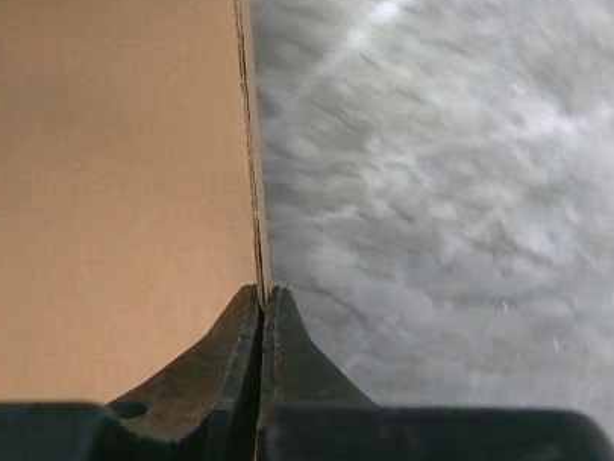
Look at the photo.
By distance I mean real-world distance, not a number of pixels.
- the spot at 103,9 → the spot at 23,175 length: 5.6 cm.
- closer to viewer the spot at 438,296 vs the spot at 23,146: The spot at 23,146.
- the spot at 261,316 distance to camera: 12.3 cm.
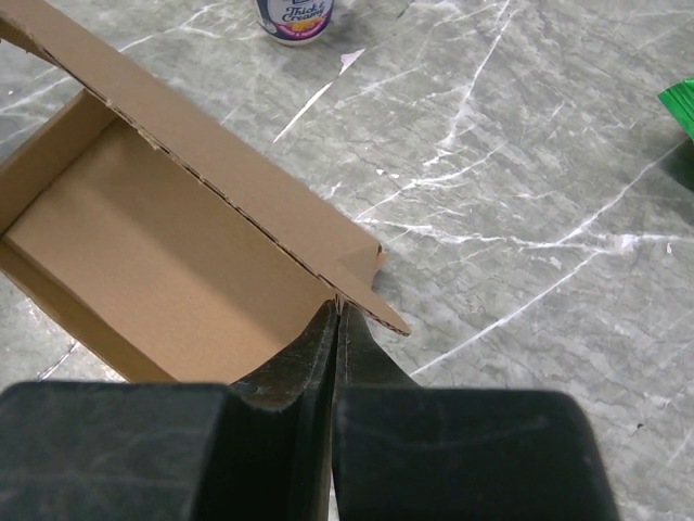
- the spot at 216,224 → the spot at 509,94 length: 22.7 cm.
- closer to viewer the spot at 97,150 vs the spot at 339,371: The spot at 339,371.
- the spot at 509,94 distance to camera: 31.1 cm.
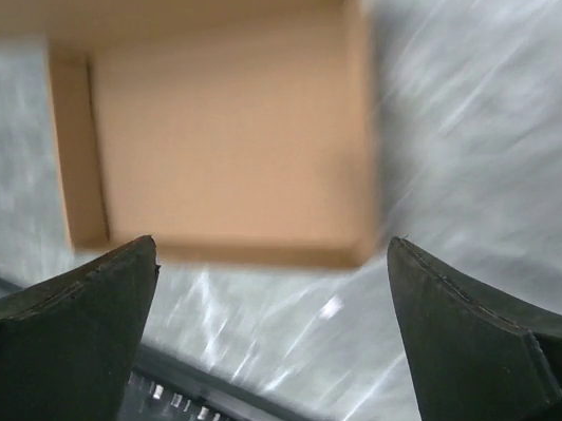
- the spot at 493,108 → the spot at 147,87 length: 20.8 cm.
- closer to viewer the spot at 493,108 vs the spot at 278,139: The spot at 493,108.
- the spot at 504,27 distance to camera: 19.0 cm.
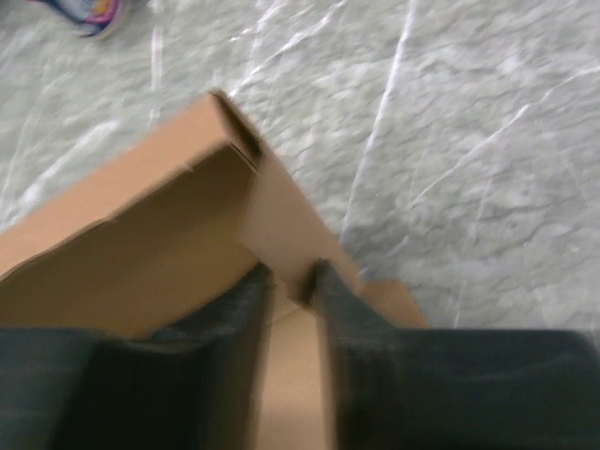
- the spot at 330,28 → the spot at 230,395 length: 25.6 cm.
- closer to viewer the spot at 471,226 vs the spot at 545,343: The spot at 545,343.
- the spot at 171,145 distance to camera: 12.0 cm.
